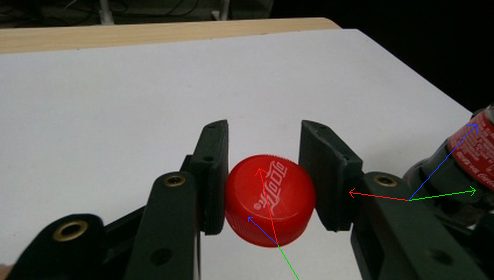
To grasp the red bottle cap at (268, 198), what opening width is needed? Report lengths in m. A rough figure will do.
My estimate is 0.03 metres.
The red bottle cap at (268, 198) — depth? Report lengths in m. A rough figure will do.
Close to 0.08 metres.
